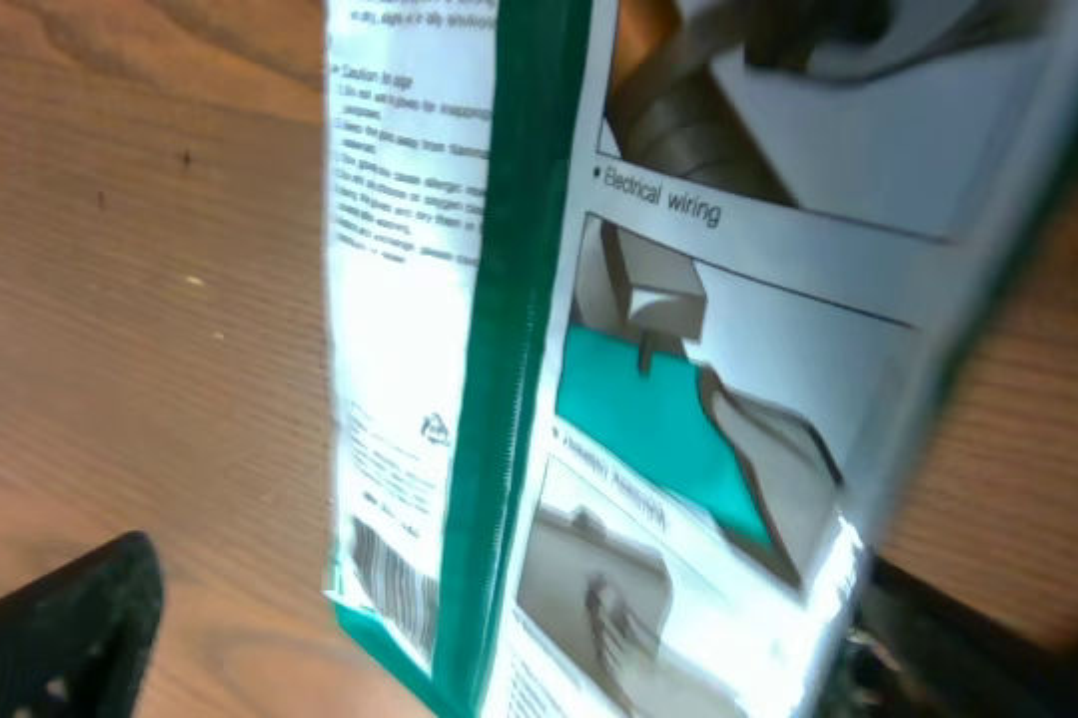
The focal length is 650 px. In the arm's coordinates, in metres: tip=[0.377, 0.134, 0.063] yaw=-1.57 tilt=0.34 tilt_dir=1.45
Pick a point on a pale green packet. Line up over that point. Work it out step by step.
Pale green packet: at (641, 385)
Going straight down, the gripper lands at: (556, 429)
Error right in the picture ≈ 0.017 m
Error up in the picture ≈ 0.013 m
Picture right, in the arm's axes = (cos(yaw), sin(yaw)) = (cos(-1.57), sin(-1.57)) = (0.001, -1.000)
Picture up, in the arm's axes = (-sin(yaw), cos(yaw)) = (1.000, 0.001)
Move = error right × picture right + error up × picture up = 0.017 × (0.001, -1.000) + 0.013 × (1.000, 0.001) = (0.013, -0.017) m
Target = tip + move = (0.377, 0.134) + (0.013, -0.017) = (0.390, 0.117) m
Distance to move = √(0.013² + (-0.017)²) = 0.021 m
Already lined up (within 0.02 m)? 0.021 ≥ 0.02, so no
